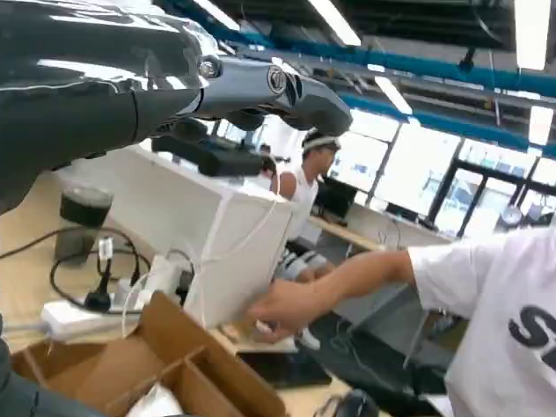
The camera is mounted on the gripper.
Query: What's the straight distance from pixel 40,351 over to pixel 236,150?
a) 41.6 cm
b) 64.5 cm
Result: a
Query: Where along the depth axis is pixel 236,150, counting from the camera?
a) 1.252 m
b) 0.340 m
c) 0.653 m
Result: c
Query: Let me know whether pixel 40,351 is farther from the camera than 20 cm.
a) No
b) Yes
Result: b
